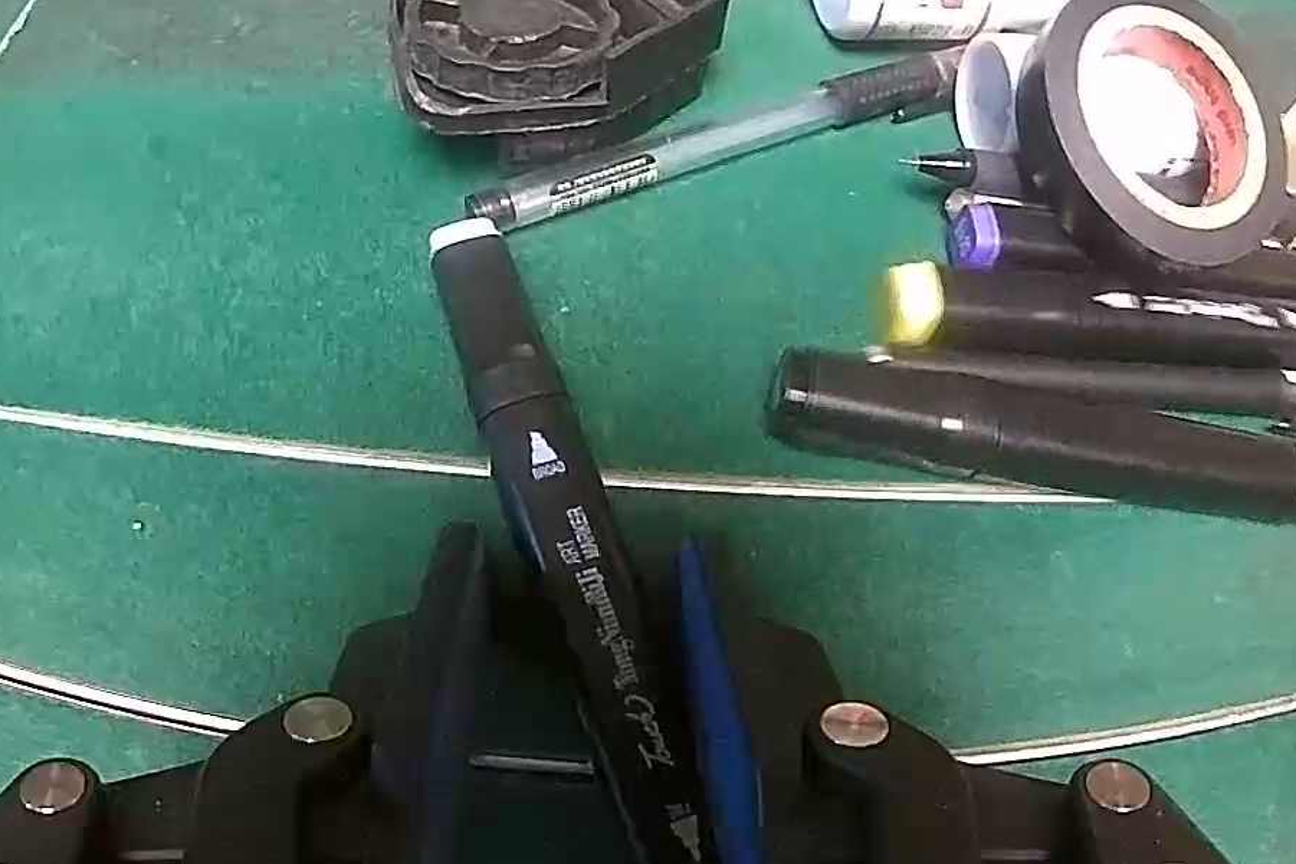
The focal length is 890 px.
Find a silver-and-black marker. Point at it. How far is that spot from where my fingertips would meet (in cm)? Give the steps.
Where the fingertips would meet: pixel (574, 554), depth: about 13.1 cm
Silver-and-black marker: pixel (545, 476), depth: about 12.4 cm
Ahead = object depth - fingertip depth = 12.4 - 13.1 = -0.7 cm
Right of the fingertips: about -0.4 cm
Down from the fingertips: about -1.3 cm
Straight-line distance = sqrt(ahead^2 + right^2 + down^2) = sqrt((-0.7)^2 + (-0.4)^2 + (-1.3)^2) = 1.5 cm
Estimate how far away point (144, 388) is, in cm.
14.1
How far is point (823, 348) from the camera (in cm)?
15.2
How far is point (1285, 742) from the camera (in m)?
0.111
